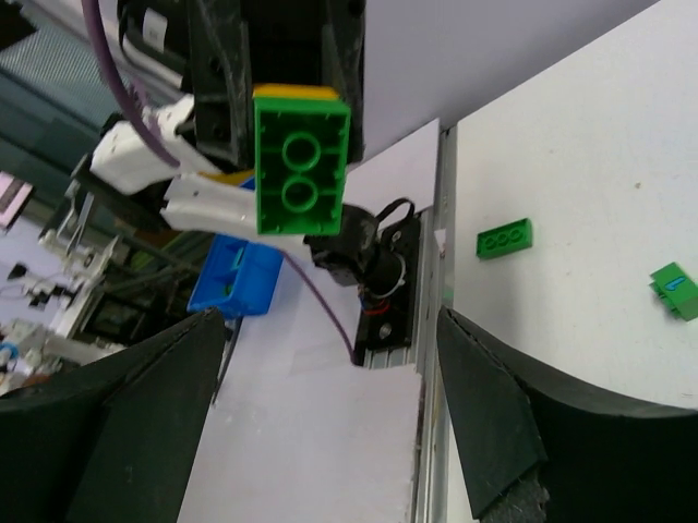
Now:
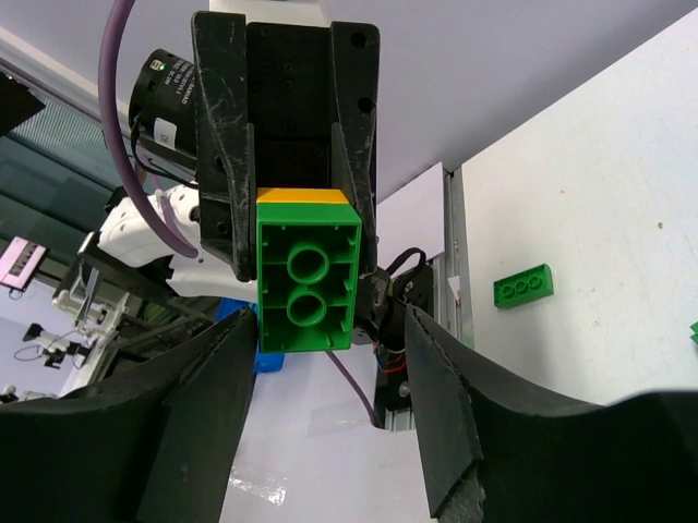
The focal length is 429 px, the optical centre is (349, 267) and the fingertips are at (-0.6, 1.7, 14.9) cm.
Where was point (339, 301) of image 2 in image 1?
[329, 189]
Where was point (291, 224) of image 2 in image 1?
[286, 112]
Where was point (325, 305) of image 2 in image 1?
[316, 193]
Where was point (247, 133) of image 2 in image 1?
[241, 32]
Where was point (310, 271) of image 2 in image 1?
[303, 160]
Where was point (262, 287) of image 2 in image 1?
[260, 168]
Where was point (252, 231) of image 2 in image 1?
[254, 120]
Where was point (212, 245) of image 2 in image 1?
[209, 146]
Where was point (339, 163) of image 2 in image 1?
[330, 65]
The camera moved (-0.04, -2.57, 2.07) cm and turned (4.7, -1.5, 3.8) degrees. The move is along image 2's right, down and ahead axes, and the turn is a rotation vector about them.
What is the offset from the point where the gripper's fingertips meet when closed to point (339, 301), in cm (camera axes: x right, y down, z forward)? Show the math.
Match in image 1: (329, 189)
Lens distortion: small
Corrected for the turn = (329, 189) rotated by (-4.7, 1.5, -3.8) degrees = (337, 226)
Shift in y = 226 - 301 = -75 px
Pixels from centre = 226 - 267 = -41 px
Depth = (focal length × move down - pixels from centre × move ahead) / shift = (429 × (-2.57) - (-41) × 2.07) / (-75) = (-1102.53 - (-84.87)) / (-75) = -1017.66 / (-75) = 13.6 cm
Right of the camera = (x - centre x) × depth / focal length = (339 - 349) × 13.6 / 429 = -0.3 cm
Down from the camera = (y - centre y) × depth / focal length = (301 - 267) × 13.6 / 429 = 1.1 cm
Offset = (right, down, depth) - fingertips = (-0.3, 1.1, 13.6) - (-0.6, 1.7, 14.9) = (0.3, -0.6, -1.3) cm
Is that point where the fingertips would close? maybe
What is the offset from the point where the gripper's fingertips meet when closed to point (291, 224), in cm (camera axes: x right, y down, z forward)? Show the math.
Match in image 1: (286, 112)
Lens distortion: small
Corrected for the turn = (286, 112) rotated by (-4.7, 1.5, -3.8) degrees = (290, 155)
Shift in y = 155 - 224 = -69 px
Pixels from centre = 155 - 267 = -112 px
Depth = (focal length × move down - pixels from centre × move ahead) / shift = (429 × (-2.57) - (-112) × 2.07) / (-69) = (-1102.53 - (-231.84)) / (-69) = -870.69 / (-69) = 12.6 cm
Right of the camera = (x - centre x) × depth / focal length = (291 - 349) × 12.6 / 429 = -1.7 cm
Down from the camera = (y - centre y) × depth / focal length = (224 - 267) × 12.6 / 429 = -1.3 cm
Offset = (right, down, depth) - fingertips = (-1.7, -1.3, 12.6) - (-0.6, 1.7, 14.9) = (-1.1, -3.0, -2.3) cm
Is that point where the fingertips would close? no
